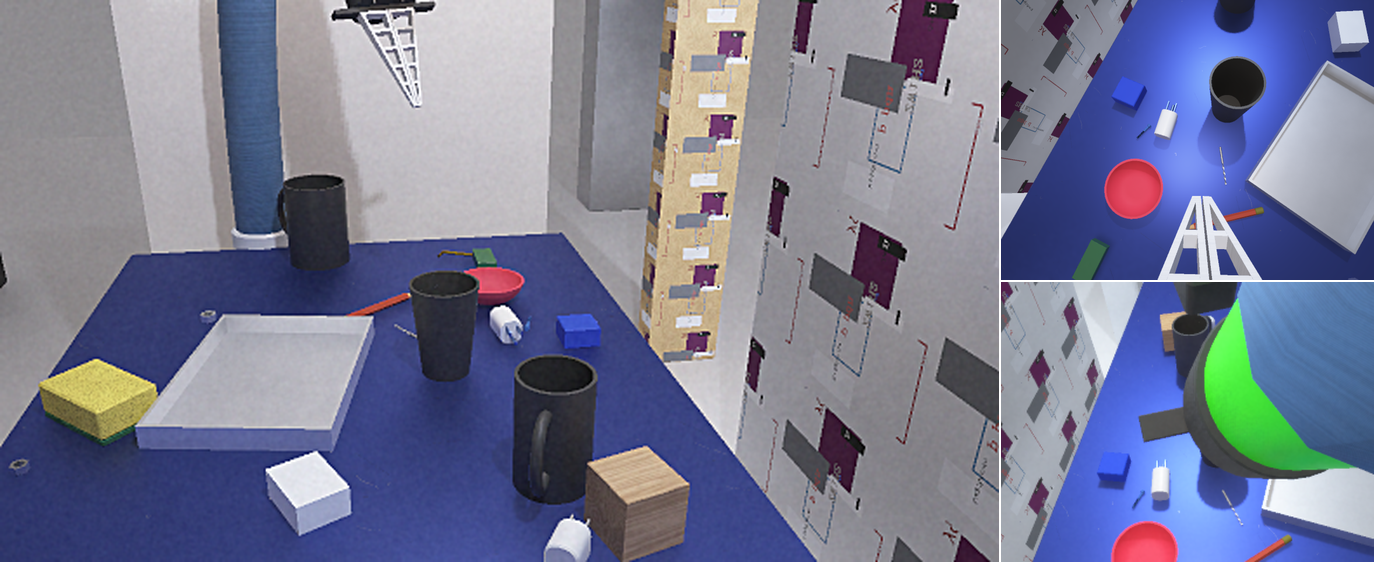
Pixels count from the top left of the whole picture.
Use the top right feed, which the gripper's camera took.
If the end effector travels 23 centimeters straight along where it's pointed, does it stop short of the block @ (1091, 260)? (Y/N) N
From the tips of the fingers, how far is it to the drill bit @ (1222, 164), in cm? Approximately 25.6 centimeters
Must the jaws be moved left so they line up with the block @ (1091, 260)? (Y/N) Y
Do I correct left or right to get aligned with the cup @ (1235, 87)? Right
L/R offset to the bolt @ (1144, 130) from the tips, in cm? 7.7 centimeters to the left
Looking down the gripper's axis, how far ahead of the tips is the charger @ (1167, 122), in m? Approximately 0.245 meters
